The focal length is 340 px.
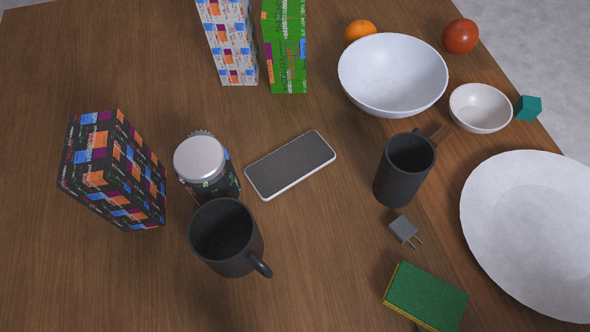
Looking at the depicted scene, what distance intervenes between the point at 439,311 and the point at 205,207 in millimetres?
326

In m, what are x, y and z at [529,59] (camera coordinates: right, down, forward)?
(1.006, -0.457, 1.480)

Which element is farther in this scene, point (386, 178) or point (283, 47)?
point (283, 47)

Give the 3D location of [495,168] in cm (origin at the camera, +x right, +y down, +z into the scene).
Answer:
(31.5, 0.4, 54.1)

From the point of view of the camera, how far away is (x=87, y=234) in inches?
21.07

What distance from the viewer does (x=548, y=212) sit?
0.515 m

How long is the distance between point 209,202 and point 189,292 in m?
0.141

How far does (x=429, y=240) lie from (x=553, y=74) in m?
1.366

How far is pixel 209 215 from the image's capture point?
0.474m

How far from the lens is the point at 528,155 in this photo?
1.794 feet

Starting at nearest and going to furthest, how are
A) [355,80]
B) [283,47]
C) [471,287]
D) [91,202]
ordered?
[91,202]
[471,287]
[283,47]
[355,80]

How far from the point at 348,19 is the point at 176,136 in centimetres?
44.4

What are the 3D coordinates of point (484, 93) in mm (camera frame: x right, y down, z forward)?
(333, -128, 605)

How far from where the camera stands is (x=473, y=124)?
23.50 inches

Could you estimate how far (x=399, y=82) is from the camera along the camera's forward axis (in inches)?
25.61

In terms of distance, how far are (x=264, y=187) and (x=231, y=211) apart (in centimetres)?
8.2

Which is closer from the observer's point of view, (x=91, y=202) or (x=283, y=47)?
(x=91, y=202)

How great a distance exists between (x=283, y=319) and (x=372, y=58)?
480 mm

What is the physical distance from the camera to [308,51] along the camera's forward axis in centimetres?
70.8

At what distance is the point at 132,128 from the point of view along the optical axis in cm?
47.1

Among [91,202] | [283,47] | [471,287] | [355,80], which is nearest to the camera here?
[91,202]

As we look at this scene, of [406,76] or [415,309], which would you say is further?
[406,76]

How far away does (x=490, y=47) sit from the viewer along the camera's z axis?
1523 mm
